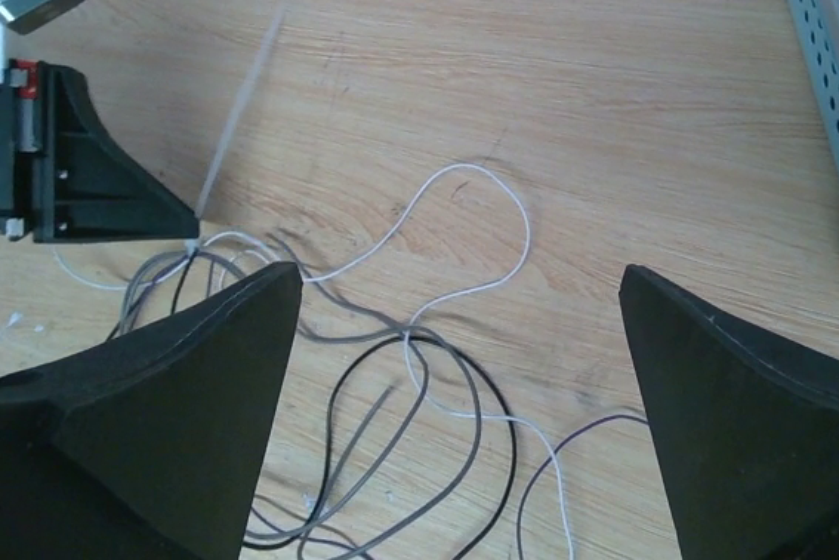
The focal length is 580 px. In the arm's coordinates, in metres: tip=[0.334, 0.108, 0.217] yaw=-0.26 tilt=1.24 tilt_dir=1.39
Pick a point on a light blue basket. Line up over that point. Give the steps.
Light blue basket: pixel (826, 11)
Where the gripper would land: (547, 359)
Gap right in the image ≈ 0.156 m
Gap up in the image ≈ 0.160 m
Image right, in the arm's axes = (cos(yaw), sin(yaw)) = (cos(-0.26), sin(-0.26)) = (0.966, -0.257)
Image up, in the arm's axes = (-sin(yaw), cos(yaw)) = (0.257, 0.966)
Move = gap right * image right + gap up * image up = 0.156 * (0.966, -0.257) + 0.160 * (0.257, 0.966) = (0.192, 0.114) m
Goal = tip + move = (0.334, 0.108) + (0.192, 0.114) = (0.526, 0.222) m
Length of the move = sqrt(0.192^2 + 0.114^2) = 0.223 m
Lined up before the move (within 0.02 m)? 0.223 >= 0.02, so no
